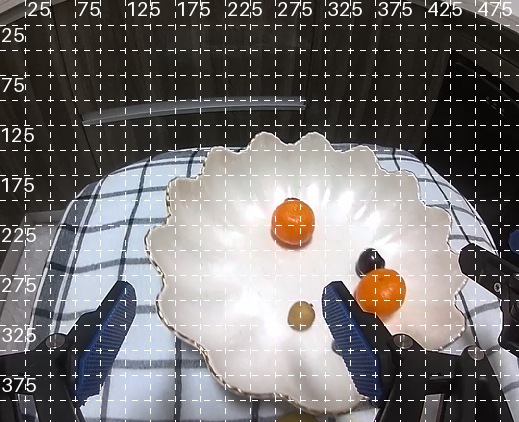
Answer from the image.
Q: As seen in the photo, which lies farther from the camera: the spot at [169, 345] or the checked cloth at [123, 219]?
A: The checked cloth at [123, 219]
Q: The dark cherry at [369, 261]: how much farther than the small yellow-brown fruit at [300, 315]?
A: Approximately 40 millimeters
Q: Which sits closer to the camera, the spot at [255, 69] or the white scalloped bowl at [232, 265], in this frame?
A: The white scalloped bowl at [232, 265]
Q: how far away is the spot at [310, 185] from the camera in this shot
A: Approximately 329 millimeters
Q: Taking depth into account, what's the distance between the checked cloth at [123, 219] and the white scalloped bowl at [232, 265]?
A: Approximately 142 millimeters
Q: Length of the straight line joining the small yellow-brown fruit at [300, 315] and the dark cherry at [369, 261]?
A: Approximately 91 millimeters
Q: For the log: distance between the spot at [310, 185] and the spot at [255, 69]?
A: Approximately 412 millimeters
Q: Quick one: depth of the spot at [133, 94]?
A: Approximately 591 millimeters
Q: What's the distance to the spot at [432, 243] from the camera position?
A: Approximately 249 millimeters
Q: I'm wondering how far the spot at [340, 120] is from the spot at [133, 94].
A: Approximately 552 millimeters
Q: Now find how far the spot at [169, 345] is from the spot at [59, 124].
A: Approximately 690 millimeters
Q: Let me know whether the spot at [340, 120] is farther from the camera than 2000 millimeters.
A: No
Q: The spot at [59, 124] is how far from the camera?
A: Approximately 592 millimeters
